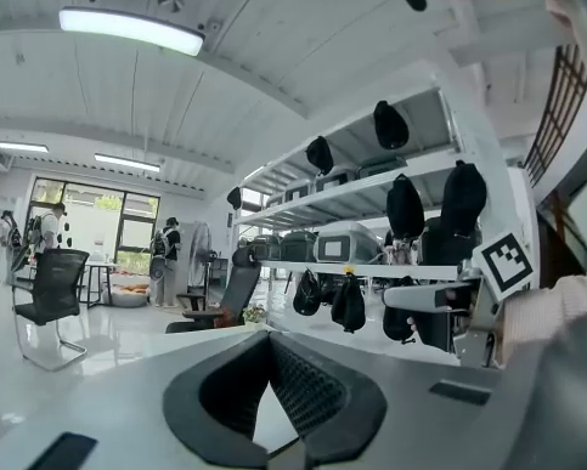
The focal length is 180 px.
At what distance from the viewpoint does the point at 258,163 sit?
3024mm

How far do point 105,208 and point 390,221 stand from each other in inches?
198.23

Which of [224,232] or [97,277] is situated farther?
[224,232]

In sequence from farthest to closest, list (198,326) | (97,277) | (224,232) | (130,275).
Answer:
(224,232), (130,275), (97,277), (198,326)

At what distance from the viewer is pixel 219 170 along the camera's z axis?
10.350 ft

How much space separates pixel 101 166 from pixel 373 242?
16.981 feet

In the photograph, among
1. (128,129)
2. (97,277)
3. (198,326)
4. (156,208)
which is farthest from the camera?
(156,208)

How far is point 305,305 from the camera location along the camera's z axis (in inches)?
38.13

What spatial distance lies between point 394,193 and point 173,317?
3.215 meters

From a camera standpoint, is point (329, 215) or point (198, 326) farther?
point (329, 215)

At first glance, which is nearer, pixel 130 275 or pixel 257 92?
pixel 257 92

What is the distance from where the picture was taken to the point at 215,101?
1823 mm

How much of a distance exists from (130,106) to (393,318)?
3.279m

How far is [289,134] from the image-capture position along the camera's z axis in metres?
2.475

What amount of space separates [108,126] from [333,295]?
3.980 meters

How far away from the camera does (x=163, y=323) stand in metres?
2.078

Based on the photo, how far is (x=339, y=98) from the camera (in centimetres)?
183.4

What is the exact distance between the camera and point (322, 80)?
1622mm

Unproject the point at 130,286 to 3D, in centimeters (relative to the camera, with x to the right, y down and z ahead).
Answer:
(-312.9, 98.7, 264.0)

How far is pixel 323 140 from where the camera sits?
1.077 m

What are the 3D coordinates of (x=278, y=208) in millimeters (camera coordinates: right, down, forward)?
(-104, -198, 1340)

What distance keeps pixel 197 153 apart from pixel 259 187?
1.809 m

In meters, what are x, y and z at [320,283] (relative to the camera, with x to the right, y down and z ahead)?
(0.326, 0.575, 2.150)
